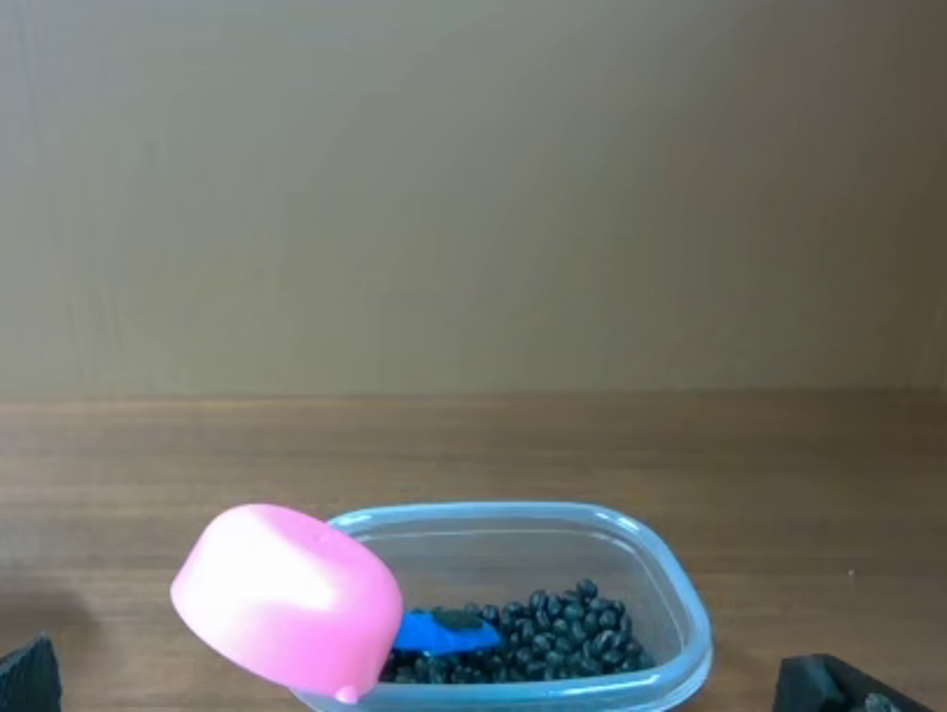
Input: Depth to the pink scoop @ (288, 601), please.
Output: 21.7 centimeters.
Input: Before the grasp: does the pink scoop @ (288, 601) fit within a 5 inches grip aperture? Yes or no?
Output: Yes.
